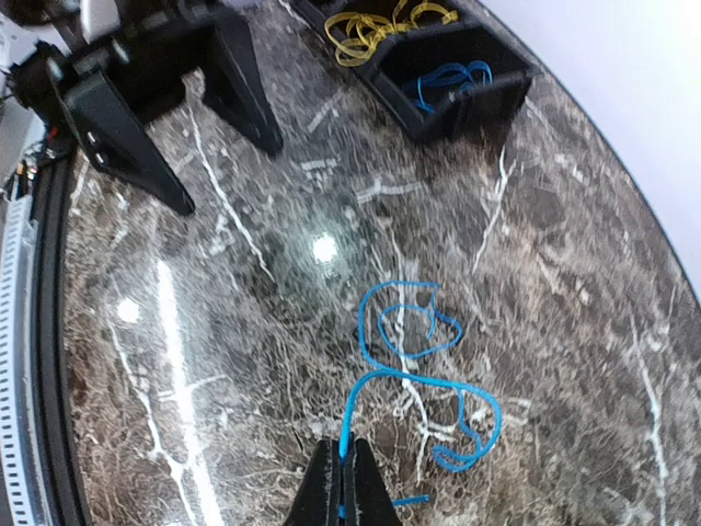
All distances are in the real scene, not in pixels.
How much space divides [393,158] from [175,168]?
25.1 centimetres

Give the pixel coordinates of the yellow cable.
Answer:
(378, 31)

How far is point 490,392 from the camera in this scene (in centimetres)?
29.5

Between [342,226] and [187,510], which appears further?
[342,226]

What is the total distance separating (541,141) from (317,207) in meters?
0.292

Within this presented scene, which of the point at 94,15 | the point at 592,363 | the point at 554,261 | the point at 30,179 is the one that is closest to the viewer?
the point at 94,15

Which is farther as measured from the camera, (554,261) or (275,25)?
(275,25)

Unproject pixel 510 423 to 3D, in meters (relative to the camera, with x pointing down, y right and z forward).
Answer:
(0.138, 0.148, 0.283)

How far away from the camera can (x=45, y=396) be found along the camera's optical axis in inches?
11.70

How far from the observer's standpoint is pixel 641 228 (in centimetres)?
35.3

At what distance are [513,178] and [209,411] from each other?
0.390 meters

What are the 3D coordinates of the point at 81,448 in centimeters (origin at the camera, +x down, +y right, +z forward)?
(18.0, -25.3, 27.7)

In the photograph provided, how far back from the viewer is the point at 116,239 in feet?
1.206

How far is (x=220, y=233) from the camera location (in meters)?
0.365

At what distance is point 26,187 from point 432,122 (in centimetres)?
55.3

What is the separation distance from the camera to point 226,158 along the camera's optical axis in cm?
40.5

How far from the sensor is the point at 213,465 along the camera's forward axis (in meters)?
0.277

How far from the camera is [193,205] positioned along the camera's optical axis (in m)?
0.168
